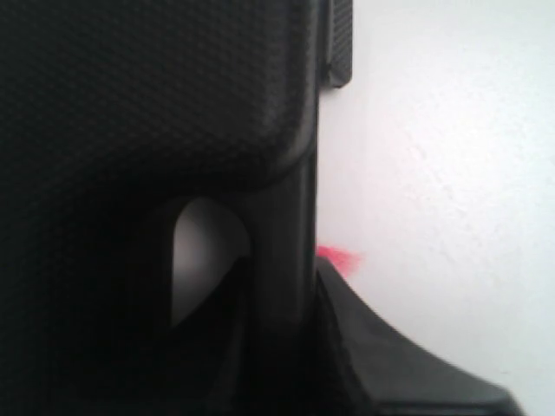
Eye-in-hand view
(1) Checking: how far is the point at (347, 245) from my camera right now? A rough figure will do.
Solution: Around 123 mm.
(2) Which of these two is further from the camera: the point at (74, 69), the point at (496, 151)?
Solution: The point at (496, 151), I'd say.
(3) Could you estimate how far the point at (200, 66) is from the camera? A rough figure will do.
Solution: I'd estimate 73 mm.
